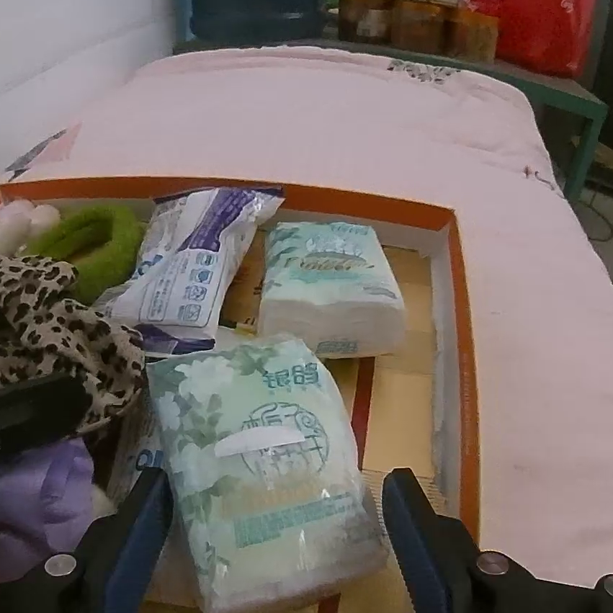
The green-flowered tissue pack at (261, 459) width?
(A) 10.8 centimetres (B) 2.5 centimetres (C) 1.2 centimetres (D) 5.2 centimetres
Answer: (D)
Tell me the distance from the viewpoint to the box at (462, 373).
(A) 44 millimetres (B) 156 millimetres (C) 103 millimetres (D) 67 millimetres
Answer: (B)
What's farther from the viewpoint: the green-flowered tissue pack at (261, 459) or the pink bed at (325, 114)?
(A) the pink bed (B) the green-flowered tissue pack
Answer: (A)
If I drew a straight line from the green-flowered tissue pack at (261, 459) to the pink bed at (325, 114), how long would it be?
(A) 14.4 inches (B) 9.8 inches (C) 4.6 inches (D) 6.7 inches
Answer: (A)
